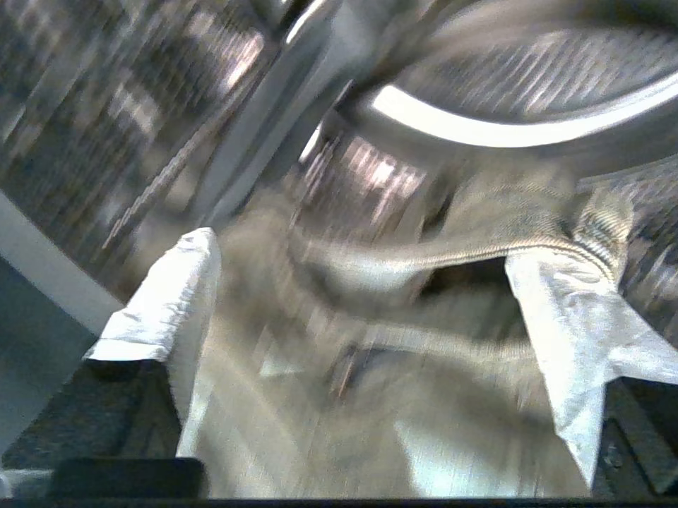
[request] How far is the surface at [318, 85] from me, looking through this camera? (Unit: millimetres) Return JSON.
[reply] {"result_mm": 489}
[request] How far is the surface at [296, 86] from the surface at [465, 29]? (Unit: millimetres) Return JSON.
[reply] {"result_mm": 196}
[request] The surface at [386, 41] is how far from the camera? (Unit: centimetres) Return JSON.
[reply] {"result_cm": 51.5}
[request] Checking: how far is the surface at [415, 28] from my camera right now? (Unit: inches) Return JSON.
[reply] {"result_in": 19.9}
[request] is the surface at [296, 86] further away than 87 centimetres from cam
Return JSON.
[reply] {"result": false}
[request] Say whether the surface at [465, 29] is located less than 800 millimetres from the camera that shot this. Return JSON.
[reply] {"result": true}
